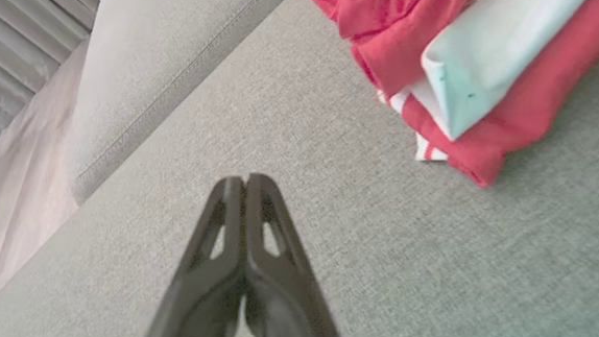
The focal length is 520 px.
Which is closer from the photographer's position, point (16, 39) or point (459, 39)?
point (459, 39)

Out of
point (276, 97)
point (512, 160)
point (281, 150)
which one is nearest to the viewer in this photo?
point (512, 160)

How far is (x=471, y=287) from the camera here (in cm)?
15.7

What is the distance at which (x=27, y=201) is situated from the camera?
201.8cm

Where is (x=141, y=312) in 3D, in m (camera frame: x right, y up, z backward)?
(-0.079, -0.072, -0.251)

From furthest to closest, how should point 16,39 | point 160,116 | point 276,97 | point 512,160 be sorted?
1. point 16,39
2. point 160,116
3. point 276,97
4. point 512,160

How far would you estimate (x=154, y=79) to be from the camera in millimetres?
611

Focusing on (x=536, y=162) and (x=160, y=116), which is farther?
(x=160, y=116)

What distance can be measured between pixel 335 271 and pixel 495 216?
57mm

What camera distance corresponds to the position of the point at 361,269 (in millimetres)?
183

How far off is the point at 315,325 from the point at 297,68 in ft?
0.779

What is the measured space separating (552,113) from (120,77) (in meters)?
0.603

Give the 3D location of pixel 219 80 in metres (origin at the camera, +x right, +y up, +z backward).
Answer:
(-0.060, 0.066, -0.381)

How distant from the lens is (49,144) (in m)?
2.344

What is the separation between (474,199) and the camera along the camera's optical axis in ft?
0.564

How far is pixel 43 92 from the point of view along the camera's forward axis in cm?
330.6

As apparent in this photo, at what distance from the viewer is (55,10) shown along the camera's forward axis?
3.359 meters

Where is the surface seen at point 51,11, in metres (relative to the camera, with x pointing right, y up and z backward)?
(-1.720, 1.091, -3.358)

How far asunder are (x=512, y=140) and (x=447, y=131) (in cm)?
1.9

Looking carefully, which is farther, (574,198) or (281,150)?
(281,150)

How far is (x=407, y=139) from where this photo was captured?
205mm

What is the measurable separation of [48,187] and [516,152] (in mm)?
2051

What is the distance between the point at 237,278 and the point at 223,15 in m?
0.551
